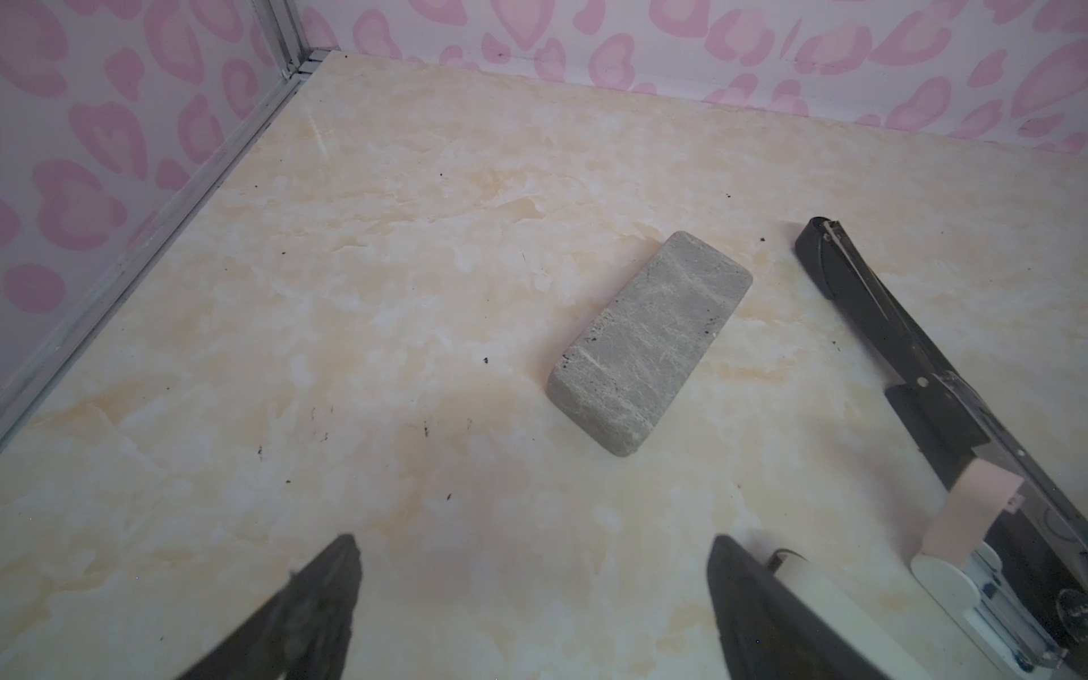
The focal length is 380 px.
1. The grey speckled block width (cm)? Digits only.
6.4
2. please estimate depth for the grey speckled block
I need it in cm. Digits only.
22.2
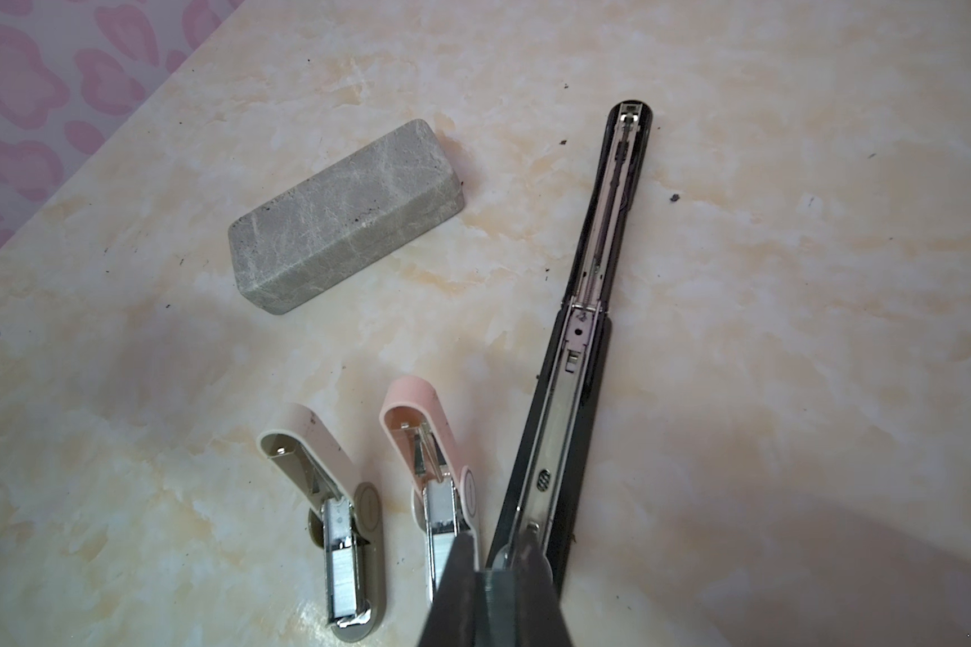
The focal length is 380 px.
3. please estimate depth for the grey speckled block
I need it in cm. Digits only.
24.9
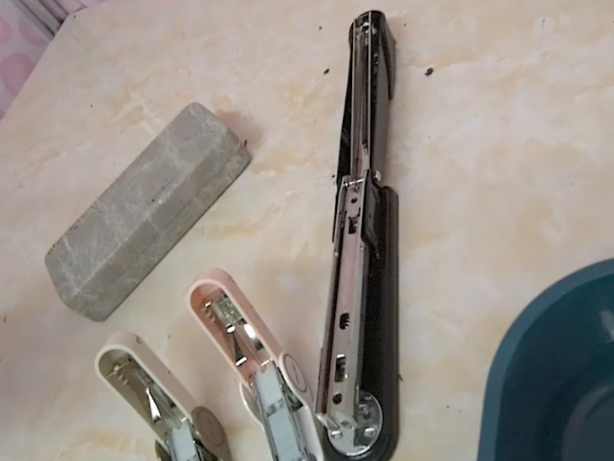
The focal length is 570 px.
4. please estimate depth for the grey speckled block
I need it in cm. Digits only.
39.3
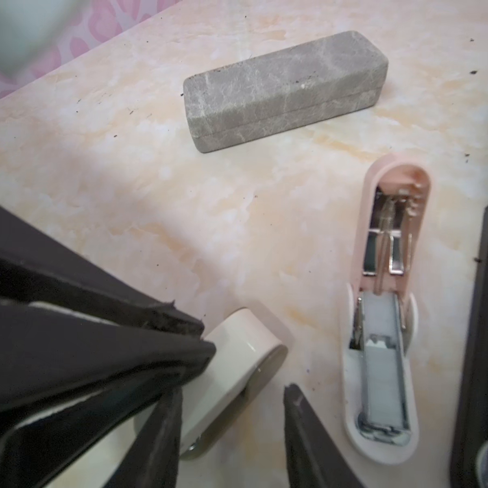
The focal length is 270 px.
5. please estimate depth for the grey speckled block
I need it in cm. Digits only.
20.8
